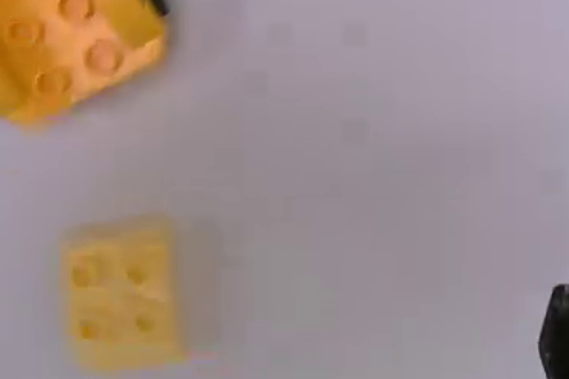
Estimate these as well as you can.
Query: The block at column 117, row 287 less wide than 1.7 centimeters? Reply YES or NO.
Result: NO
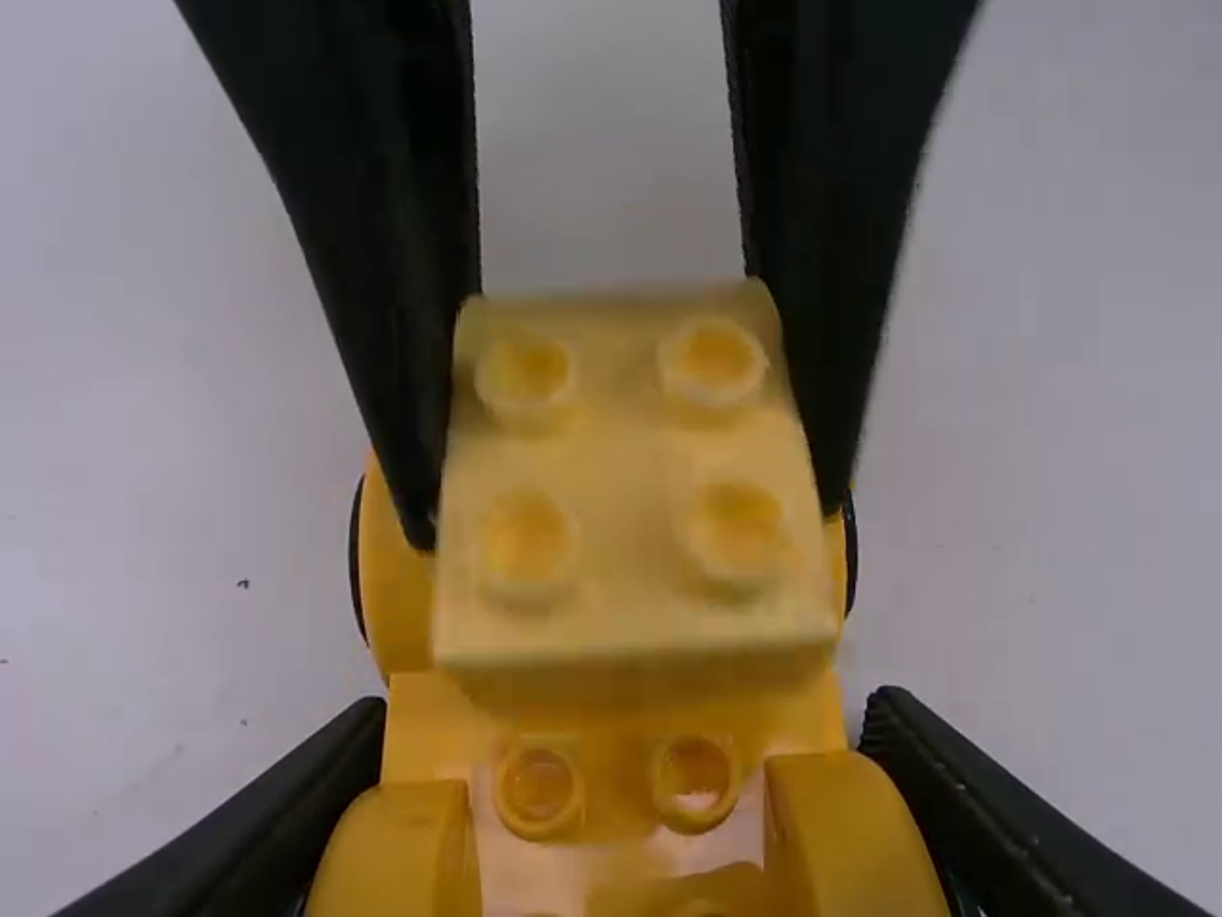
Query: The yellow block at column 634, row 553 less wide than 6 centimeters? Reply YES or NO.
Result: YES
